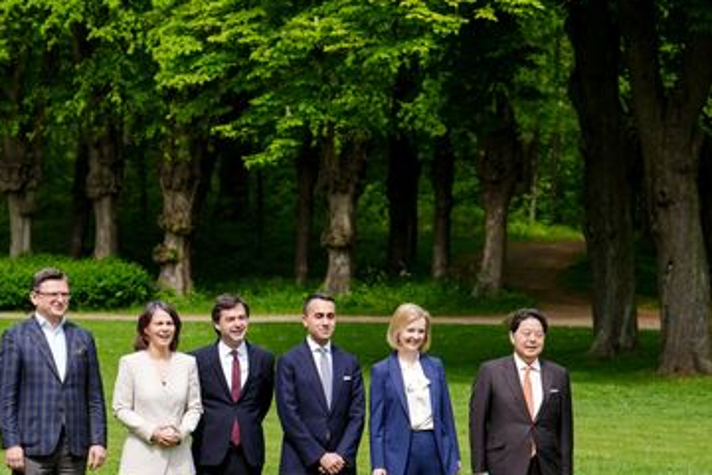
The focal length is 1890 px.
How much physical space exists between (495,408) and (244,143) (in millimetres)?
45045

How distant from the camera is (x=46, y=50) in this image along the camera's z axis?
163 feet

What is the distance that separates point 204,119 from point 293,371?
34.6 metres

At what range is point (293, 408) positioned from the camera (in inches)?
508

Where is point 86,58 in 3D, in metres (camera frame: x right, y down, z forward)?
(-7.01, -4.66, 49.01)

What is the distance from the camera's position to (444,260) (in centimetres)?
5436

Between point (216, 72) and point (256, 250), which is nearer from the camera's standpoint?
point (216, 72)

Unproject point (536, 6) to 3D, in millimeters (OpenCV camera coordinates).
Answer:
(2786, -3557, 29597)

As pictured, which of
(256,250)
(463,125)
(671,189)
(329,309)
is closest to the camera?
(329,309)

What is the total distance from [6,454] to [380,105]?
2916cm

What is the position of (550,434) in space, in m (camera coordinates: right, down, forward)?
(1.33, 1.35, 13.01)

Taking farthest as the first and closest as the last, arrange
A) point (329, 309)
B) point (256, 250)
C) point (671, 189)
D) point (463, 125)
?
point (256, 250) → point (463, 125) → point (671, 189) → point (329, 309)

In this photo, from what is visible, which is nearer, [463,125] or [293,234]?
[463,125]

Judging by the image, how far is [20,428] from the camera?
12.6 m

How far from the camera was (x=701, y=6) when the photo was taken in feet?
102

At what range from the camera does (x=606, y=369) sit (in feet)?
112

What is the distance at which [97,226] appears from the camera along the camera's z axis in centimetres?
5092

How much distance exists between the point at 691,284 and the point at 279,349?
28.0 ft

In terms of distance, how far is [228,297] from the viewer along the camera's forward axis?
13.0 metres

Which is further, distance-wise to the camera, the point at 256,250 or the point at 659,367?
the point at 256,250

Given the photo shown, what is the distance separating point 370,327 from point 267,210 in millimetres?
27110

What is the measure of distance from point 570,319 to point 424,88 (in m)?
10.2

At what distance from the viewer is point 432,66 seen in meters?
35.6
